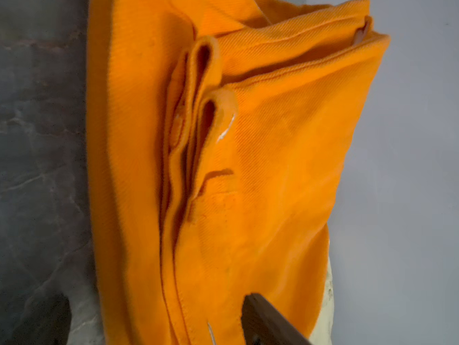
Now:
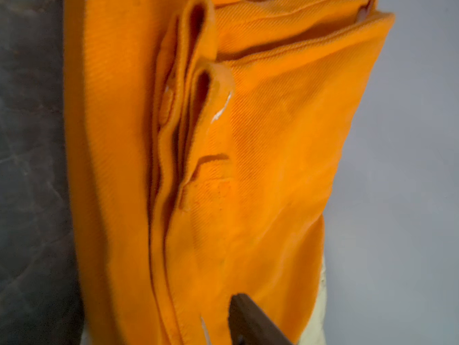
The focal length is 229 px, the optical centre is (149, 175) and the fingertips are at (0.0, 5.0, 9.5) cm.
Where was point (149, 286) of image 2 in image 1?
[160, 293]
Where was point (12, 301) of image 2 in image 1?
[38, 303]
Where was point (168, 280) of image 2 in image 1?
[177, 287]
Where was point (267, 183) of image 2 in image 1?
[270, 195]
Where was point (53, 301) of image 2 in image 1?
[74, 304]
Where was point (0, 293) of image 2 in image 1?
[29, 296]
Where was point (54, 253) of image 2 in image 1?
[75, 261]
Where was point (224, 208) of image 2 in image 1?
[229, 219]
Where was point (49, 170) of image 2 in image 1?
[71, 186]
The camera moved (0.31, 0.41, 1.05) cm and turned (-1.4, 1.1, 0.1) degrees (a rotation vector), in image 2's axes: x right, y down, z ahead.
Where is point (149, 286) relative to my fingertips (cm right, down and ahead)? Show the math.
In image 1: (160, 293)
Lens distortion: small
Corrected for the turn = (160, 293) rotated by (1.4, -1.1, -0.1) degrees = (156, 286)
Disparity in x = 156 - 149 = 7 px, too small to triangulate
Depth by eye: about 9.1 cm
Right of the camera: about 0.0 cm
Down from the camera: about 4.1 cm
Offset = (right, down, depth) - fingertips = (0.0, 4.1, 9.1) - (0.0, 5.0, 9.5) = (0.0, -0.9, -0.4) cm
Between the fingers? yes
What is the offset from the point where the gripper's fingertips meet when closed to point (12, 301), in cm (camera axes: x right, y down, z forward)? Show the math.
In image 1: (38, 303)
Lens distortion: small
Corrected for the turn = (38, 303) rotated by (1.4, -1.1, -0.1) degrees = (34, 297)
Disparity in x = 34 - 12 = 22 px
Pixels from centre = 34 - 149 = -115 px
Depth = (focal length * move right - pixels from centre * move ahead) / disparity = (229 * 0.31 - (-115) * 1.05) / 22 = (70.99 - (-120.75)) / 22 = 191.74 / 22 = 8.7 cm
Right of the camera: about -5.3 cm
Down from the camera: about 4.5 cm
Offset = (right, down, depth) - fingertips = (-5.3, 4.5, 8.7) - (0.0, 5.0, 9.5) = (-5.3, -0.5, -0.8) cm
Between the fingers? no
